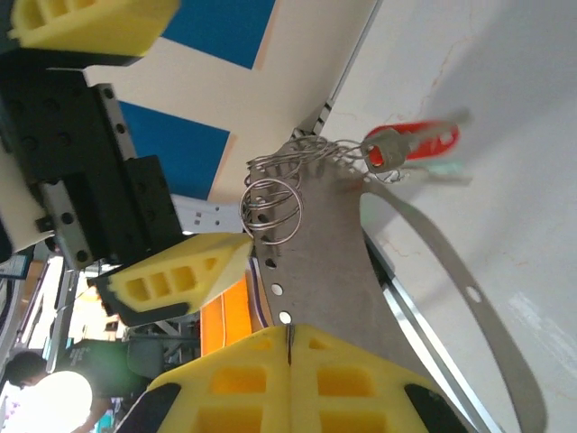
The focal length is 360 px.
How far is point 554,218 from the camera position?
10.52 inches

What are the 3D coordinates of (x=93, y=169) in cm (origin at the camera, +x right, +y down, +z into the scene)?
(-9.6, -2.4, 17.5)

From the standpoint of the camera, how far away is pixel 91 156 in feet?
0.57

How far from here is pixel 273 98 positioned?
26.76 inches

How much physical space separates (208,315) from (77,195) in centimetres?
73.5

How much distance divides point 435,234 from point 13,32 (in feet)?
1.15

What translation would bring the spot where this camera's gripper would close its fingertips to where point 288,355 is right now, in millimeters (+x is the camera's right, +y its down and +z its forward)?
(-1, -5, -20)

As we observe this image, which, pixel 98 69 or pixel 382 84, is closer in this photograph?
pixel 382 84

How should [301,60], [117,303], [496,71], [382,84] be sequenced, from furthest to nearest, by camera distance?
[301,60] → [382,84] → [496,71] → [117,303]

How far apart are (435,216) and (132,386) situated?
2.52m

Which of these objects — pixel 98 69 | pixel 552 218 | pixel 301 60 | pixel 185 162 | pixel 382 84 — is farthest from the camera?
pixel 185 162

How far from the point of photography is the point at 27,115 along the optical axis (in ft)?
0.50

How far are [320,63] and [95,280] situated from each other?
0.62 metres

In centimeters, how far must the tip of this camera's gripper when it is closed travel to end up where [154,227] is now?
12.8

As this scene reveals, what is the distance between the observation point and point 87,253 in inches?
6.80

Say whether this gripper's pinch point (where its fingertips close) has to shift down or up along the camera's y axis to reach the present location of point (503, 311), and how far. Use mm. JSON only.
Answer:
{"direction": "down", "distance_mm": 45}

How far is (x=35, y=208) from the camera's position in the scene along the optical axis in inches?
6.45

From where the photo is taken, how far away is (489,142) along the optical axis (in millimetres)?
328

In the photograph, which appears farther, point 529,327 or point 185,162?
point 185,162

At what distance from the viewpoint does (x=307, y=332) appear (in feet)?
0.28

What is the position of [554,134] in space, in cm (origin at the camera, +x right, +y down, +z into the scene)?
(21.2, -6.5, 27.8)

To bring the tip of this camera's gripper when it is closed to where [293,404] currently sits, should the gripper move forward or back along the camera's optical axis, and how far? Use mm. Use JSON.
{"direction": "back", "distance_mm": 36}

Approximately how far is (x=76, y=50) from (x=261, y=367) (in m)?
0.16

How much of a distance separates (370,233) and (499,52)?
0.24 metres

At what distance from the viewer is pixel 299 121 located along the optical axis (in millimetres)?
726

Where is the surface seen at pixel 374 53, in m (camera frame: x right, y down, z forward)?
(0.130, -0.241, 0.522)
